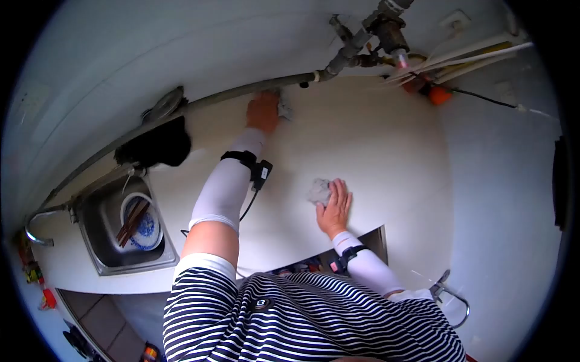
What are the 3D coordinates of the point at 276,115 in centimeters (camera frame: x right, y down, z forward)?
(-2.1, -17.9, 47.4)

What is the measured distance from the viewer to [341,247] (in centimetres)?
45.8

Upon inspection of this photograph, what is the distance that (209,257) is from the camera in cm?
21.5

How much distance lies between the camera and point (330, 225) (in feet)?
1.683

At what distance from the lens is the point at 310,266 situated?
71.5cm

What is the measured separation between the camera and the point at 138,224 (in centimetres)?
57.8

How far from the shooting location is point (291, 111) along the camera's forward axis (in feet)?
1.639

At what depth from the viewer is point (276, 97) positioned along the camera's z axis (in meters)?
0.469

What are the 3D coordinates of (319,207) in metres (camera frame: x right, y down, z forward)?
(0.102, 0.070, 0.524)

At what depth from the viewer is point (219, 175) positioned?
32.5 centimetres

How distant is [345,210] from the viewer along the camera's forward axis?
527 mm
